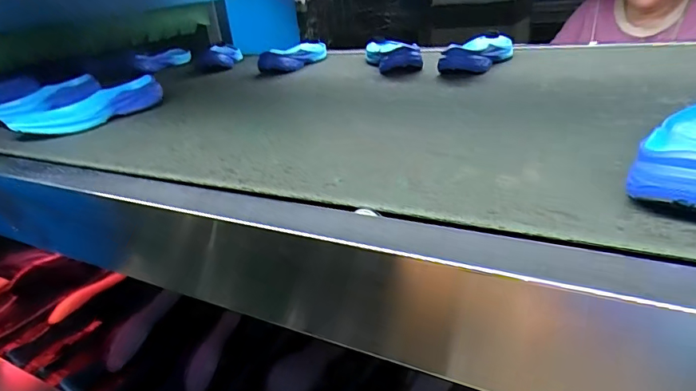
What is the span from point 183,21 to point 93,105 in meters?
0.574

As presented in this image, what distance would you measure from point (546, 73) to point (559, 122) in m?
0.245

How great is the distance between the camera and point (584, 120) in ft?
1.649

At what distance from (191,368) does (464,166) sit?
624 mm

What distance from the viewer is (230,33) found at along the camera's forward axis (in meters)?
1.313

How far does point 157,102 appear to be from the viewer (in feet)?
2.678

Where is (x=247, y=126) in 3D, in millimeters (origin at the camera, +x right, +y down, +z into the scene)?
(-130, -89, 625)

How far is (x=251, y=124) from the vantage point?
0.633 metres

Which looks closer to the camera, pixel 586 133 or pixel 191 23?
pixel 586 133

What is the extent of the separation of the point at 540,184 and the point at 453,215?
0.086 meters

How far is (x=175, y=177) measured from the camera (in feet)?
1.613

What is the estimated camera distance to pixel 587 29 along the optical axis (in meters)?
1.286

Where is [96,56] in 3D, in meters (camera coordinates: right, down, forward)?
(-0.560, -0.310, 1.072)

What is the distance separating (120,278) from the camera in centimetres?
102.6

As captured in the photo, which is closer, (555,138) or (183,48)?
(555,138)

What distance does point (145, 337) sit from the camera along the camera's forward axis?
2.878 ft

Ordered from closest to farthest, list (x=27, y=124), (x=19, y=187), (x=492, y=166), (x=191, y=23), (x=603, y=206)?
(x=603, y=206), (x=492, y=166), (x=19, y=187), (x=27, y=124), (x=191, y=23)

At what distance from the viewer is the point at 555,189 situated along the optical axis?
0.374 metres

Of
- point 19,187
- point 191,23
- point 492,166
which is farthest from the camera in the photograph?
point 191,23

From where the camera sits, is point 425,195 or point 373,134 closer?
point 425,195

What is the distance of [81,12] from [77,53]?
8.8 centimetres

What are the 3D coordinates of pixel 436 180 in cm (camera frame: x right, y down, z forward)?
(7.5, -1.2, 40.8)

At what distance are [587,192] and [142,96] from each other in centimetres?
68.1
